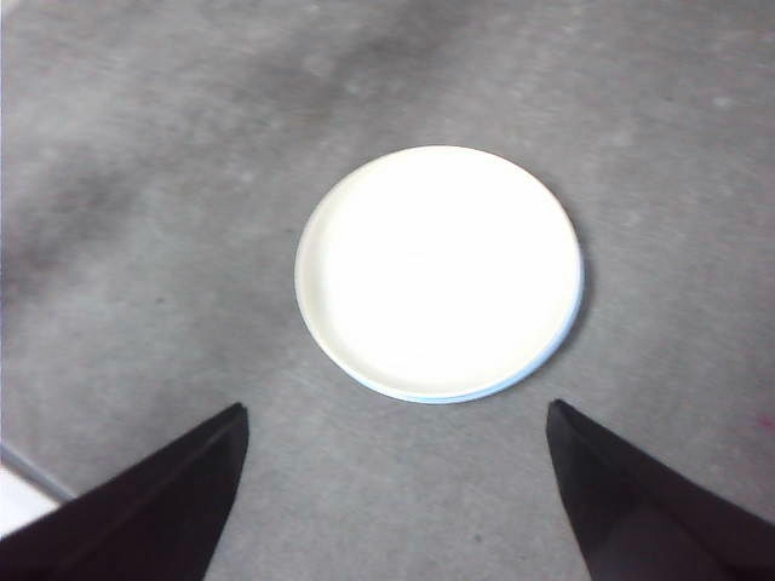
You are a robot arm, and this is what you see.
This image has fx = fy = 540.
[request] How far away does the white plate at (438, 272) sit from the point where this was shot in centimetres?
[reply] 42.4
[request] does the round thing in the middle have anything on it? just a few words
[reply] no, it looks empty
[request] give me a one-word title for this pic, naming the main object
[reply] plate
[request] Is the white plate at (438, 272) more than 8.9 cm wide, edge to edge? (yes/no)
[reply] yes
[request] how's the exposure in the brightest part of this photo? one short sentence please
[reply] it's overexposed, so the detail there is washed out.
